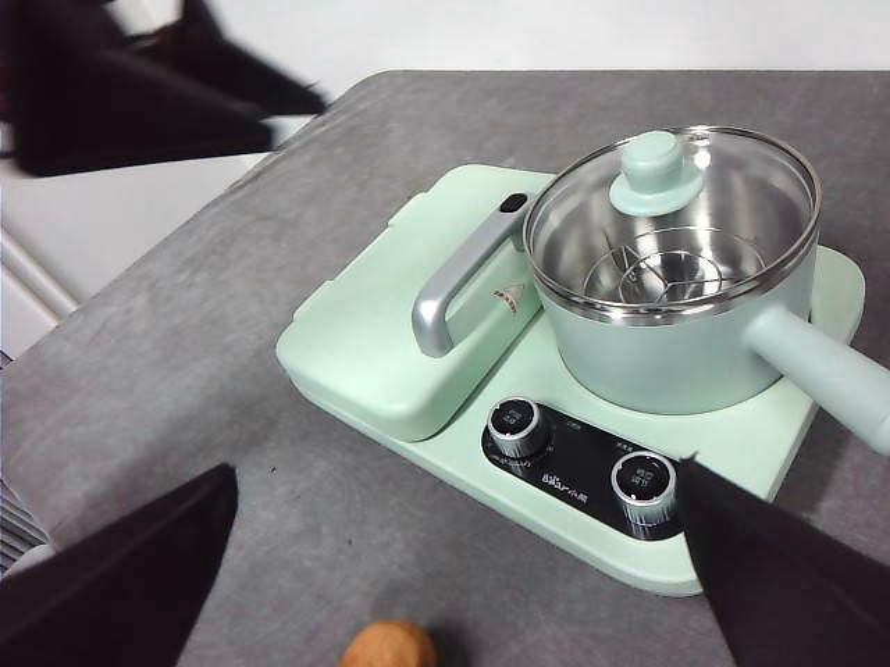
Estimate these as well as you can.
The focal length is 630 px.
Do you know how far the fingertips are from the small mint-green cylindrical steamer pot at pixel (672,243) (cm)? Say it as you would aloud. Thirty-one centimetres.
